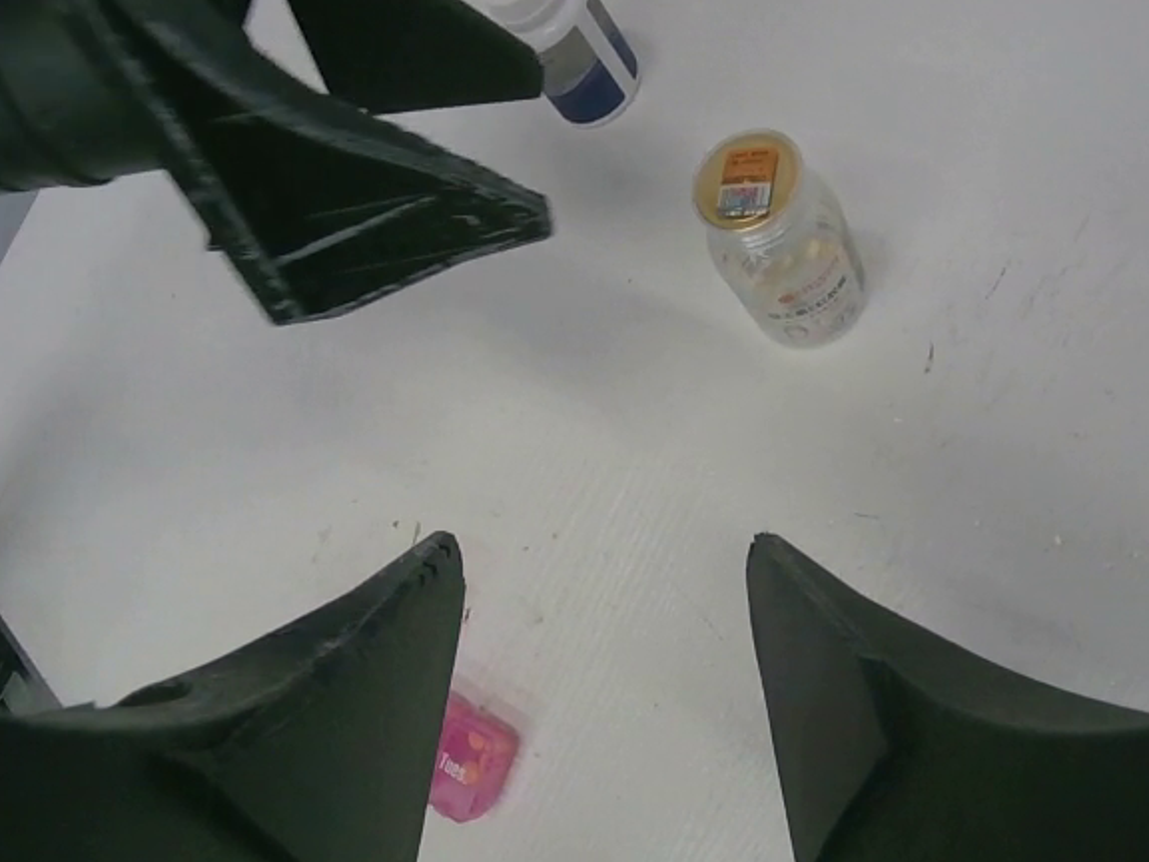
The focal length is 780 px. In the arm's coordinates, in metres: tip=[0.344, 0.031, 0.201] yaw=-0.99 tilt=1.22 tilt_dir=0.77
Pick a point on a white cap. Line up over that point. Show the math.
White cap: pixel (523, 0)
Going straight down, the gripper lands at: (819, 622)
Error right in the image: about -0.095 m
Error up in the image: about 0.276 m
Image right, in the arm's axes = (cos(yaw), sin(yaw)) = (cos(-0.99), sin(-0.99)) = (0.549, -0.836)
Image up, in the arm's axes = (-sin(yaw), cos(yaw)) = (0.836, 0.549)
Move = error right * image right + error up * image up = -0.095 * (0.549, -0.836) + 0.276 * (0.836, 0.549) = (0.179, 0.231) m
New position = tip + move = (0.344, 0.031) + (0.179, 0.231) = (0.523, 0.262) m
Length of the move = sqrt(0.179^2 + 0.231^2) = 0.292 m
Lined up to begin with (within 0.02 m)? 0.292 >= 0.02, so no
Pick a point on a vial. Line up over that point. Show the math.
Vial: pixel (780, 246)
Going straight down, the gripper lands at: (819, 622)
Error right in the image: about 0.012 m (measured in the arm's xy plane; from this camera angle, the point appears left of the landing spot)
Error up in the image: about 0.124 m
Image right, in the arm's axes = (cos(yaw), sin(yaw)) = (cos(-0.99), sin(-0.99)) = (0.549, -0.836)
Image up, in the arm's axes = (-sin(yaw), cos(yaw)) = (0.836, 0.549)
Move = error right * image right + error up * image up = 0.012 * (0.549, -0.836) + 0.124 * (0.836, 0.549) = (0.110, 0.058) m
New position = tip + move = (0.344, 0.031) + (0.110, 0.058) = (0.454, 0.089) m
Length of the move = sqrt(0.110^2 + 0.058^2) = 0.124 m
Lined up to begin with (within 0.02 m)? 0.124 >= 0.02, so no
